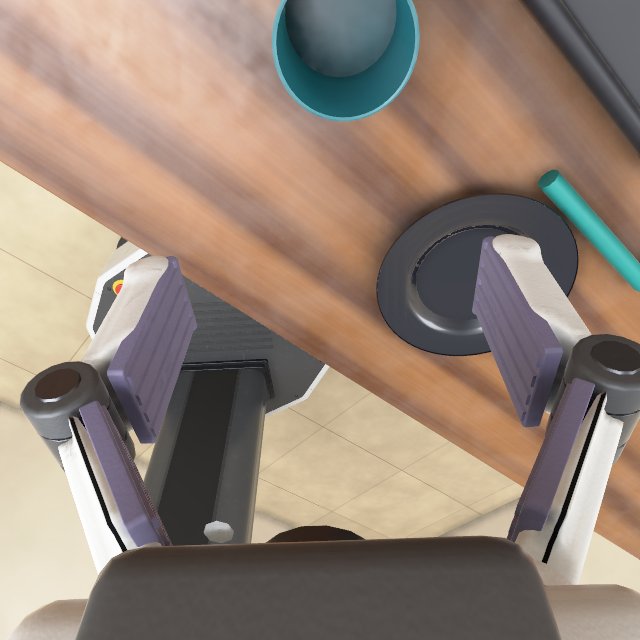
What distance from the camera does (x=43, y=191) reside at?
119.0cm

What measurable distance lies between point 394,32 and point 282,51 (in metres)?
0.078

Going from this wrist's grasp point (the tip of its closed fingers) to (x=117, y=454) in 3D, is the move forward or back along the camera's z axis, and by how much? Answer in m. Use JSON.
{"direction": "back", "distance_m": 0.050}

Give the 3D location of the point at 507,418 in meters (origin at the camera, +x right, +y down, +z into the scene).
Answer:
(0.201, 0.106, 0.541)

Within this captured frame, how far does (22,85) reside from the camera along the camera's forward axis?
326 mm

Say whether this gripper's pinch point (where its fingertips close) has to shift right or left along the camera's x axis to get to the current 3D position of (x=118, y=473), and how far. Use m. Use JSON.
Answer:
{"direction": "left", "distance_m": 0.036}

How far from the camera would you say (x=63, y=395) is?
0.314 feet

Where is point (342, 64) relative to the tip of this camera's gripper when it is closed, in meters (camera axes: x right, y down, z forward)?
(0.011, -0.153, 0.179)

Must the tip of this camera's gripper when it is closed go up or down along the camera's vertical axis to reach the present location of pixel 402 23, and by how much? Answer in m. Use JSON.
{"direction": "up", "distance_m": 0.155}

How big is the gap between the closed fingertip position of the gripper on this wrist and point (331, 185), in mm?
252

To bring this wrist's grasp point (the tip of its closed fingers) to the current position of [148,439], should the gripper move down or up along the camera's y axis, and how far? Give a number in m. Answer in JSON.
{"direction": "down", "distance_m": 0.034}

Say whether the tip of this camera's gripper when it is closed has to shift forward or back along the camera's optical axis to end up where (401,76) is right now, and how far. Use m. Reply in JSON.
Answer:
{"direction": "forward", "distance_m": 0.119}

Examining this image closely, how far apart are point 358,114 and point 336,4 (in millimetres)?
85

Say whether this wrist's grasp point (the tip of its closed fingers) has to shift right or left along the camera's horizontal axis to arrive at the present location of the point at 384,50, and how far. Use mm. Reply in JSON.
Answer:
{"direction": "right", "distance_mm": 37}

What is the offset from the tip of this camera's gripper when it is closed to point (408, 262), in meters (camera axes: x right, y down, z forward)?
(0.067, -0.039, 0.261)

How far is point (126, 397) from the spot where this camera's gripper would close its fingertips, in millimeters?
58

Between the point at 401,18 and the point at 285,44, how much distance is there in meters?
0.066

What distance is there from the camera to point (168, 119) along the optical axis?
340 mm

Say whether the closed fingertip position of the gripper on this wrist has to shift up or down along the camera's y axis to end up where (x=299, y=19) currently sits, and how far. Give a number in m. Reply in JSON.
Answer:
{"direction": "up", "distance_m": 0.172}

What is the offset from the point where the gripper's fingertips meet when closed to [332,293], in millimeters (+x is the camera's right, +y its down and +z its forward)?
(8, -16, 298)
